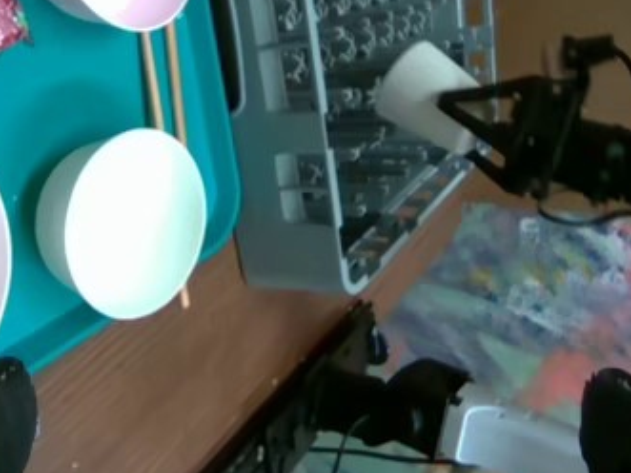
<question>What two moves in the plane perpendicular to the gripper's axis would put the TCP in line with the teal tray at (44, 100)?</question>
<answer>Left: 16.4 centimeters, down: 5.6 centimeters.</answer>
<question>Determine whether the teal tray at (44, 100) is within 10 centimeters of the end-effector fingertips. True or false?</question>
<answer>False.</answer>
